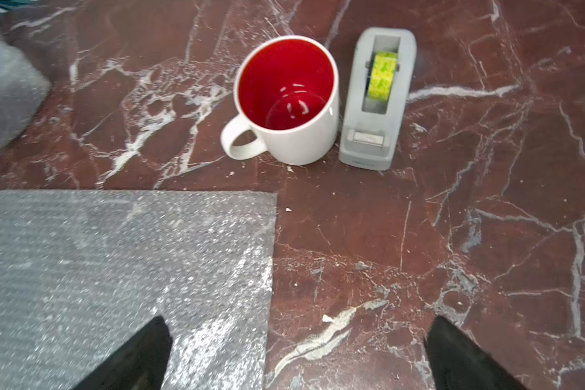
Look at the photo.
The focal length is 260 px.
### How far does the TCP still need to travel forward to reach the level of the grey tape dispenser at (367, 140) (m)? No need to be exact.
0.16 metres more.

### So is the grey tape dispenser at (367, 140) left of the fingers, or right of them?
Right, no doubt.

